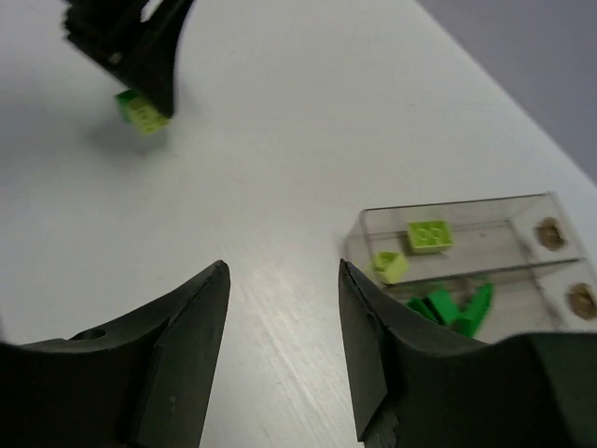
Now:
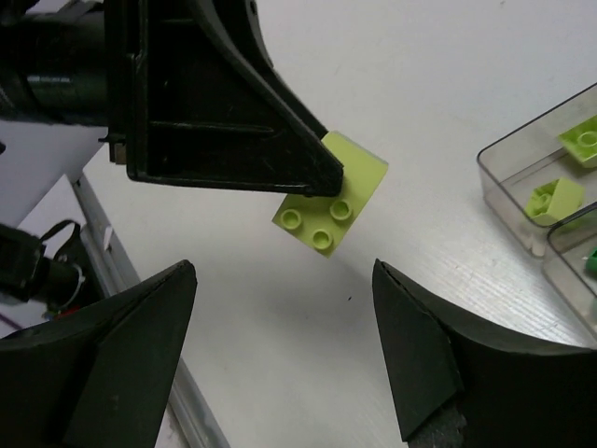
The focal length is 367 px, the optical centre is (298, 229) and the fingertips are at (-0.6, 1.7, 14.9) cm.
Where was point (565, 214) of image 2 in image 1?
[395, 280]
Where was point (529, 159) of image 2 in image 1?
[384, 228]
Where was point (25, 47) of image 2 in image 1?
out of view
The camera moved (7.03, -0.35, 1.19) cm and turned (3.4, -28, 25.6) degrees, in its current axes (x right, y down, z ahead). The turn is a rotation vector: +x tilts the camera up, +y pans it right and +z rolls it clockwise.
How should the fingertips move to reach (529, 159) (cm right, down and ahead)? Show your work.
In image 1: (384, 228)
Lens distortion: small
Without the rotation = (384, 228) rotated by (-3.4, 28, -25.6) degrees = (604, 157)
Disparity in x = 604 - 529 = 75 px
Pixels from centre = 604 - 298 = 306 px
Depth = (focal length * move right - pixels from centre * move ahead) / disparity = (367 * 7.03 - 306 * 1.19) / 75 = (2580.01 - 364.14) / 75 = 2215.87 / 75 = 29.5 cm
Right of the camera: about 18.8 cm
Down from the camera: about -5.8 cm
From the fingertips = (right, down, depth) - fingertips = (18.8, -5.8, 29.5) - (-0.6, 1.7, 14.9) = (19.4, -7.5, 14.6) cm
Would the fingertips close on that exact spot? no
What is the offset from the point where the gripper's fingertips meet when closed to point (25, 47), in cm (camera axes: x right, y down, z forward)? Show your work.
In image 1: out of view, so can't triangulate
Estimated depth: about 17.0 cm
Right of the camera: about -12.8 cm
Down from the camera: about -8.6 cm
From the fingertips = (right, down, depth) - fingertips = (-12.8, -8.6, 17.0) - (-0.6, 1.7, 14.9) = (-12.2, -10.3, 2.1) cm
Would the fingertips close on that exact spot? no
